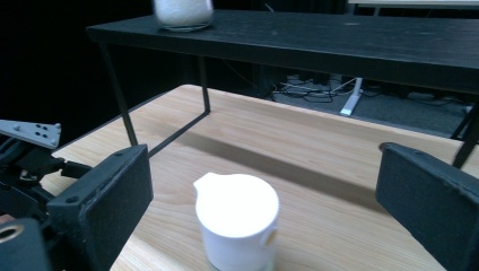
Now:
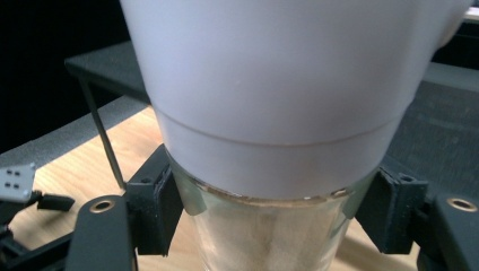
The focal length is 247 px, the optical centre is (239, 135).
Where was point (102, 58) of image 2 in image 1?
[117, 27]
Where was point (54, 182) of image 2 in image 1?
[75, 158]
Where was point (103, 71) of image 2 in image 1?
[120, 31]
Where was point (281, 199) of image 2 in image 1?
out of view
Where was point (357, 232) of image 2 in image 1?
[368, 175]
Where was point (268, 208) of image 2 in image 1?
out of view
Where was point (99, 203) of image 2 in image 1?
on the gripper
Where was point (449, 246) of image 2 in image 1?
out of view
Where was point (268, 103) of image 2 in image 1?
out of view
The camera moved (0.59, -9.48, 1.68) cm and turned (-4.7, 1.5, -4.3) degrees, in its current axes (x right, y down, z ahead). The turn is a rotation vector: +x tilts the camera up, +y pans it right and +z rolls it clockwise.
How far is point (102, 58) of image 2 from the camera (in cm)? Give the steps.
In image 1: (117, 27)
Lens distortion: small
With the camera's turn undone = (117, 27) rotated by (4.7, -1.5, 4.3) degrees = (113, -10)
Parallax in y = -10 − 58 = -68 px
Pixels from centre = -10 − 135 = -145 px
Depth = (focal length × move down − pixels from centre × move ahead) ÷ parallax = (247 × (-9.48) − (-145) × 1.68) ÷ (-68) = (-2341.56 − (-243.6)) ÷ (-68) = -2097.96 ÷ (-68) = 30.9 cm
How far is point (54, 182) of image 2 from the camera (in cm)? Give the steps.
In image 1: (75, 158)
Lens distortion: small
With the camera's turn undone = (75, 158) rotated by (4.7, -1.5, 4.3) degrees = (65, 125)
Parallax in y = 125 − 182 = -57 px
Pixels from centre = 125 − 135 = -10 px
Depth = (focal length × move down − pixels from centre × move ahead) ÷ parallax = (247 × (-9.48) − (-10) × 1.68) ÷ (-57) = (-2341.56 − (-16.8)) ÷ (-57) = -2324.76 ÷ (-57) = 40.8 cm
